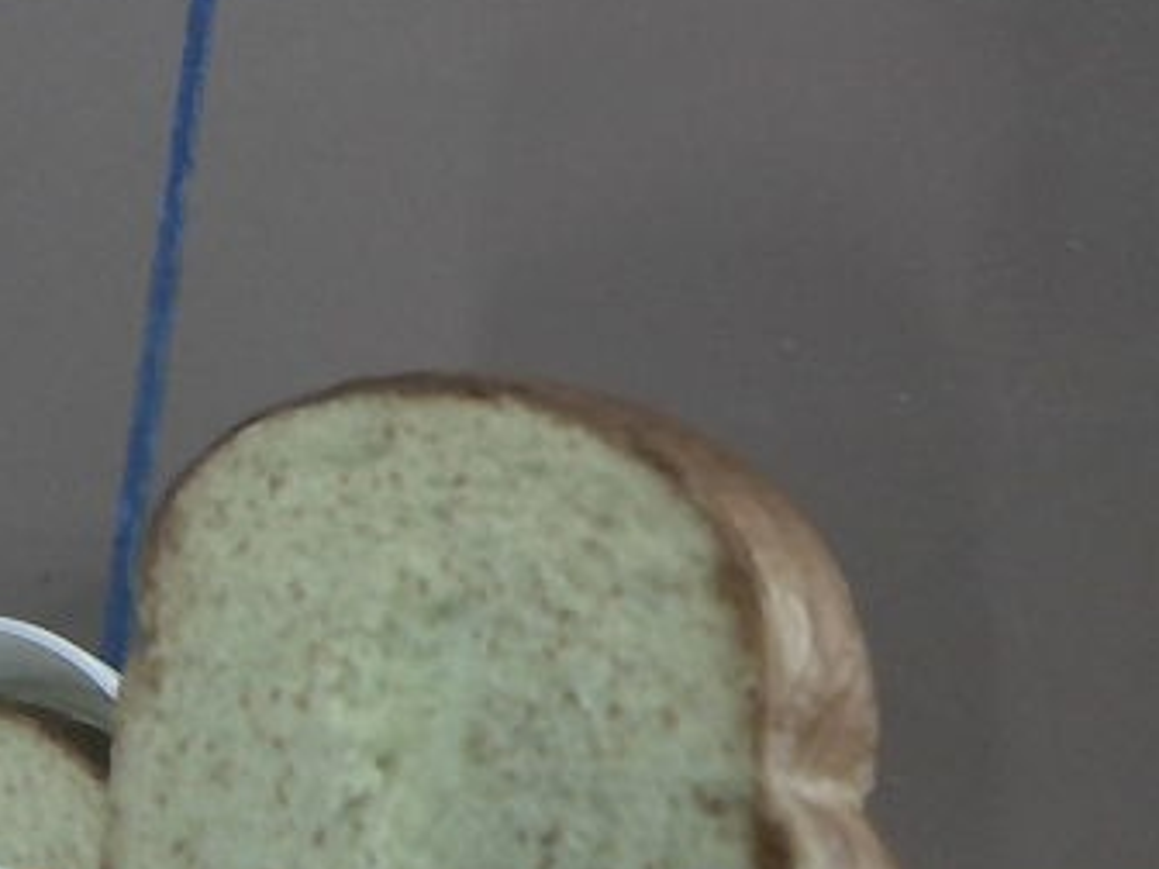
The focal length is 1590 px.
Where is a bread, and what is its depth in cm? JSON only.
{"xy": [498, 715], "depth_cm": 15.2}
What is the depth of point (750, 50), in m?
0.333
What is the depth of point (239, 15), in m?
0.418
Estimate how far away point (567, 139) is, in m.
0.353
